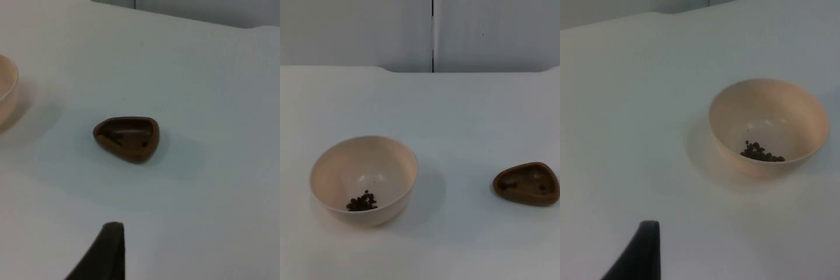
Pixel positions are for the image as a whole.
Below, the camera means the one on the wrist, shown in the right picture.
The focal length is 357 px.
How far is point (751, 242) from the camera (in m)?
0.41
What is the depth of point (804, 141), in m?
0.48
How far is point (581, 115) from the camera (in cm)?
56.0
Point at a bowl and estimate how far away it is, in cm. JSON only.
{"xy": [769, 125], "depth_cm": 51.9}
